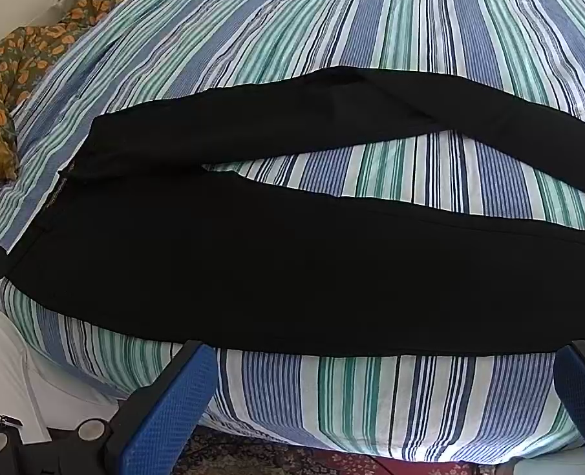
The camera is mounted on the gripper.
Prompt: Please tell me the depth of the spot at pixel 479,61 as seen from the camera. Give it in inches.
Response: 21.1 inches

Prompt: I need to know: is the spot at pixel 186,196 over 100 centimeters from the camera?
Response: no

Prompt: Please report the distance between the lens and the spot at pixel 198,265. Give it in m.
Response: 0.406 meters

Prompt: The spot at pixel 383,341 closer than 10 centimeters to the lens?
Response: no

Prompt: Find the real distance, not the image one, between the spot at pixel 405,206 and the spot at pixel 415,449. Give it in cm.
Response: 24.6 centimeters

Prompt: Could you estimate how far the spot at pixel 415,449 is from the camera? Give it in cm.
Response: 32.7 centimeters

